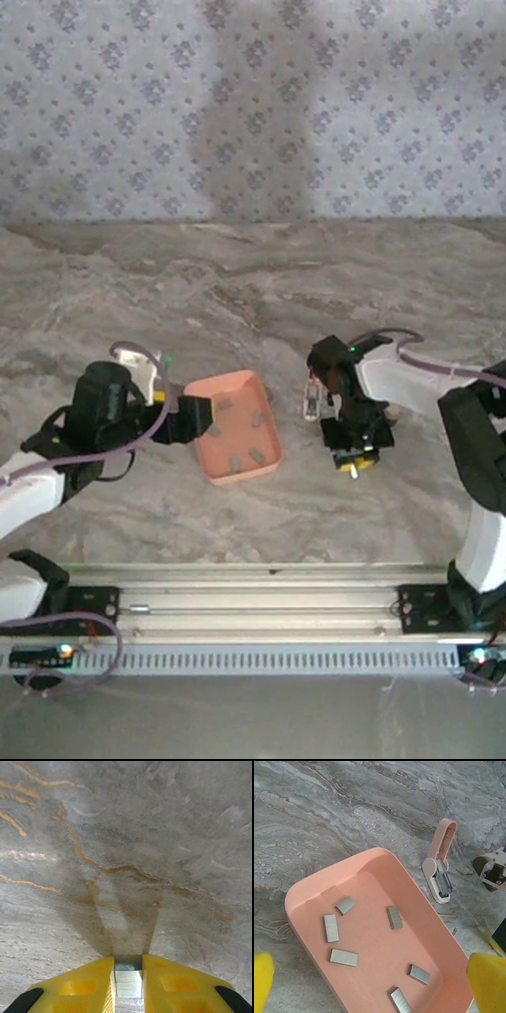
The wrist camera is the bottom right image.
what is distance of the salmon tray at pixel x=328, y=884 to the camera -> 22.2 centimetres, roughly.
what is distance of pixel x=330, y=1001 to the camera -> 18.1 centimetres, roughly.
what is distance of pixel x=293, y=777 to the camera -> 26.2 centimetres, roughly.
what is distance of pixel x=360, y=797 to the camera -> 30.8 centimetres, roughly.
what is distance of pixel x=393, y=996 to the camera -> 20.4 centimetres, roughly.
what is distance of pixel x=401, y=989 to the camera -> 21.6 centimetres, roughly.
